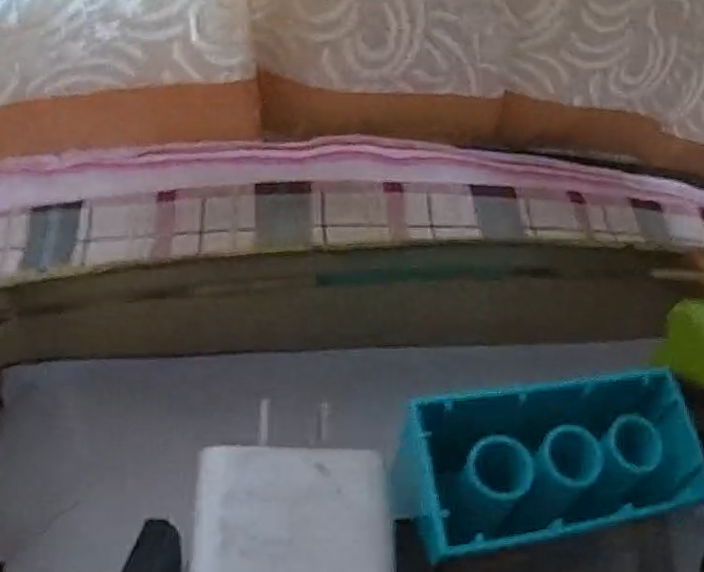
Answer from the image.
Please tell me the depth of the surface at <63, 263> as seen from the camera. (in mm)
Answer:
around 182 mm
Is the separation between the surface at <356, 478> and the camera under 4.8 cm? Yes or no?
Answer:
no
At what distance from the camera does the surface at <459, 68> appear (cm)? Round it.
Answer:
around 23 cm
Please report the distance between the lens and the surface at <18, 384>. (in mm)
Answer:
around 129 mm
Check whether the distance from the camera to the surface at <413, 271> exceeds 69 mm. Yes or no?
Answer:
yes
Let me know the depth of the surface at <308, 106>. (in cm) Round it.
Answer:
around 23 cm
